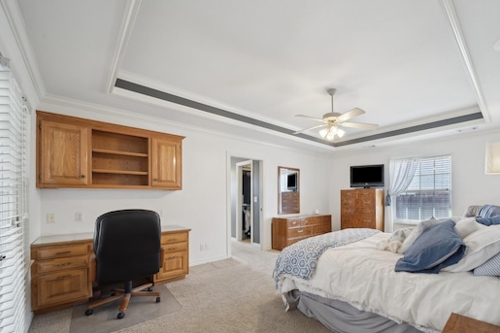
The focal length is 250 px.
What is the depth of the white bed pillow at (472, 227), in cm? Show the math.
Opposite edges: (460, 237), (483, 224)
Real size ≈ 22.1 cm
Apparent size = √((483 − 460)² + (237 − 224)²) = 26 px
Distance from the camera = focal length × real size / apparent size = 250 × 22.1 / 26 = 212.5 cm
